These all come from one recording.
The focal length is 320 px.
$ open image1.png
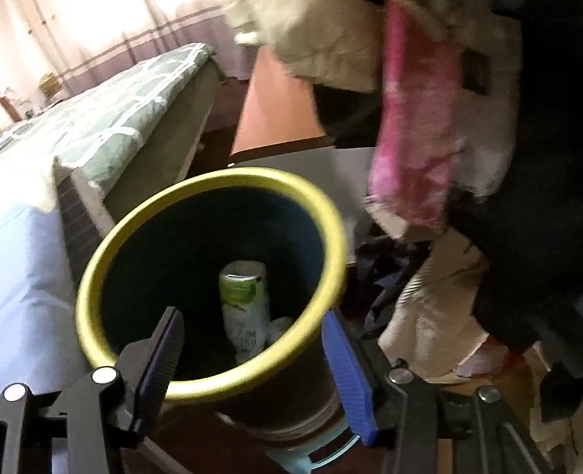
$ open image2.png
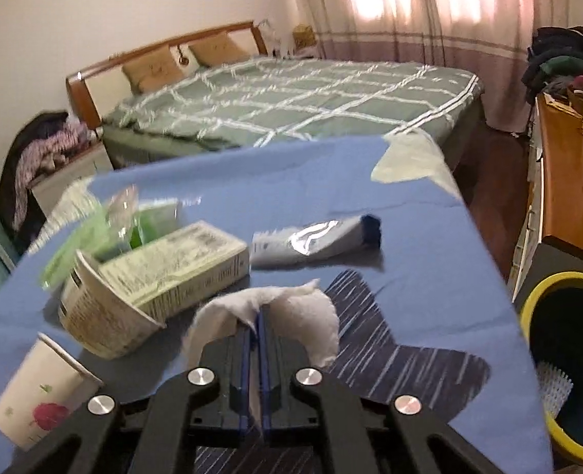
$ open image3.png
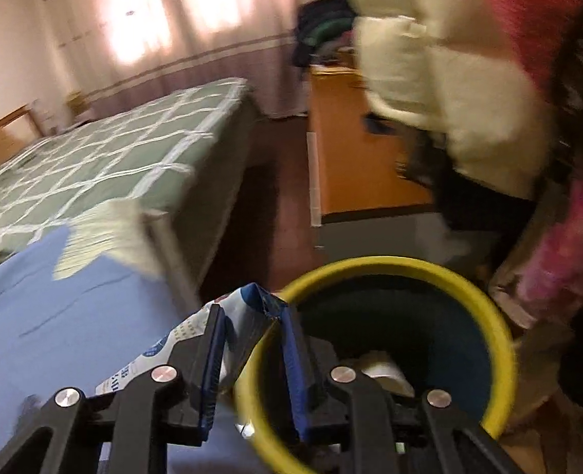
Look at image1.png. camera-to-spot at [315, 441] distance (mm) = 429
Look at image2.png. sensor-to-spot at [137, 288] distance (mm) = 211
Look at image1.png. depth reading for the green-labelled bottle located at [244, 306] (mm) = 343
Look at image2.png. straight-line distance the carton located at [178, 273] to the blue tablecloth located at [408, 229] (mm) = 222
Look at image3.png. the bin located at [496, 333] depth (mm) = 225
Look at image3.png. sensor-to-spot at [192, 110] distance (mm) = 1471
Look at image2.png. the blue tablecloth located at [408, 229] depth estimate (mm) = 305
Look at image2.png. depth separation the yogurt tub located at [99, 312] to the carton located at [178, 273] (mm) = 52
